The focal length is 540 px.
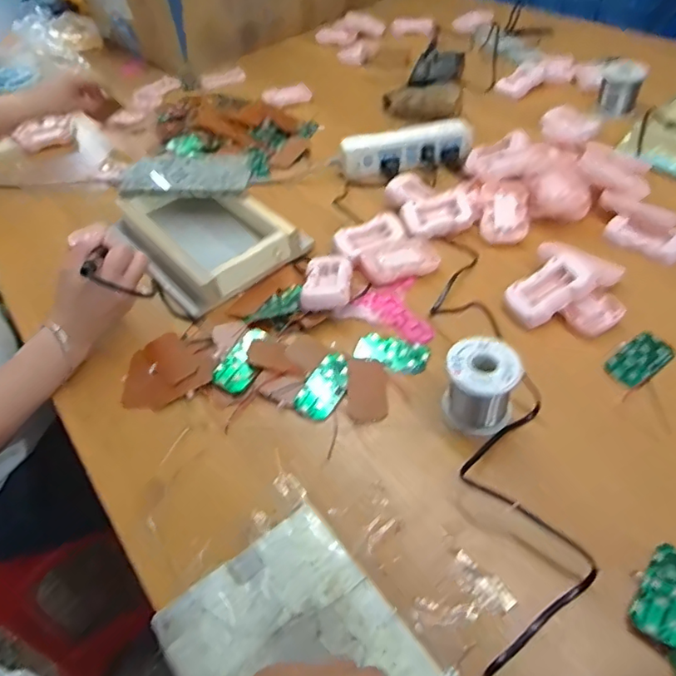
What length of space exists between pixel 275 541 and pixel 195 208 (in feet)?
1.619

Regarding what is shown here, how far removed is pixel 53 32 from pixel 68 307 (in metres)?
0.956

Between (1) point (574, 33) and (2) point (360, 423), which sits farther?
(1) point (574, 33)

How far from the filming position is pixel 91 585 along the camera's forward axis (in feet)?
3.951

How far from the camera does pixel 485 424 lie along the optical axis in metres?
0.488

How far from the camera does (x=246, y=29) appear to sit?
1.155 m

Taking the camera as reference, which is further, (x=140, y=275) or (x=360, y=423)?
(x=140, y=275)

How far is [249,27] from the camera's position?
45.53 inches

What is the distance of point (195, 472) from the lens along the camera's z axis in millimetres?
485

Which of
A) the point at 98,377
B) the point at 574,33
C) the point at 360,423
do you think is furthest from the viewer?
the point at 574,33

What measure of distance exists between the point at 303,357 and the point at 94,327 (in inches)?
8.77

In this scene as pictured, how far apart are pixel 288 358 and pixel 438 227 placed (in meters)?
0.265

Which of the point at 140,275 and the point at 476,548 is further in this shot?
the point at 140,275

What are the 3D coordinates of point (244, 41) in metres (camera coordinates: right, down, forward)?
(-0.203, -0.647, 1.171)

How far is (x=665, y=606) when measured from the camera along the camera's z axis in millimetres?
368

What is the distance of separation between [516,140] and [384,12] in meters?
0.814

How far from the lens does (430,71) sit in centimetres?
97.8

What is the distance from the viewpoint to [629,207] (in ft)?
2.132

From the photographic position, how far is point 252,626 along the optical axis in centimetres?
38.8

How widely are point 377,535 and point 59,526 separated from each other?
0.497 metres

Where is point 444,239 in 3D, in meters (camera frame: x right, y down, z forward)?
(0.133, -0.123, 0.670)

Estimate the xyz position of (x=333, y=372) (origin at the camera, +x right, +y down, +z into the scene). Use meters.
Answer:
(-0.004, 0.034, 0.537)

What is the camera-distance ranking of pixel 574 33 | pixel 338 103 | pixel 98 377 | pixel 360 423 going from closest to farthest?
1. pixel 360 423
2. pixel 98 377
3. pixel 338 103
4. pixel 574 33
